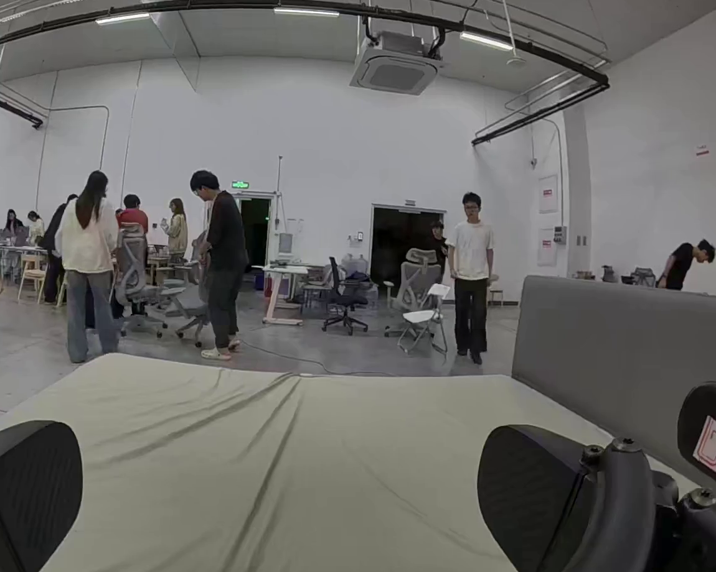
Depth of the spot at (530, 304) from the viewer? about 1.62 m
Depth of the spot at (150, 36) from the viewer? about 4.98 m
Depth of the spot at (127, 373) from the viewer? about 1.20 m
Depth of the spot at (169, 211) from the viewer? about 6.42 m
Depth of the spot at (345, 336) from the viewer? about 4.58 m
Depth of the spot at (523, 344) from the viewer? about 1.64 m
